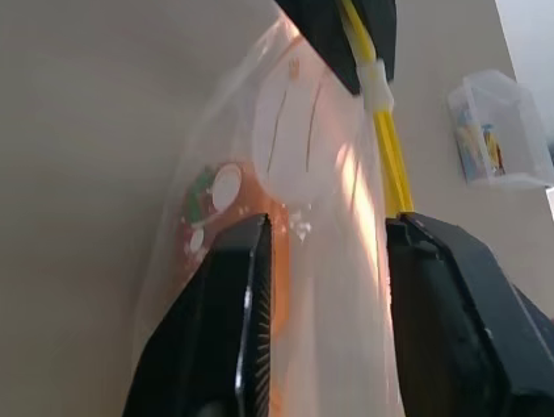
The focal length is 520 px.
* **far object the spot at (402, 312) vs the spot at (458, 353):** spot at (402, 312)
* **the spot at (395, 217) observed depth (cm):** 9
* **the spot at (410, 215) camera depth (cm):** 9
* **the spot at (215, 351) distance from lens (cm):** 6
